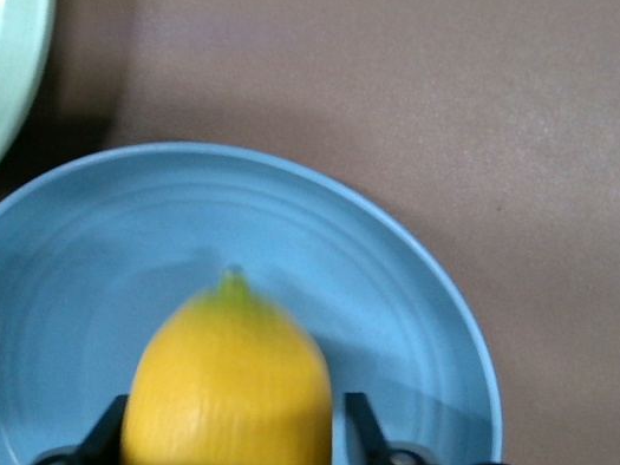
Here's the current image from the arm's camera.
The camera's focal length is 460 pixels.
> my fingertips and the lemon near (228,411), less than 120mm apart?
Yes.
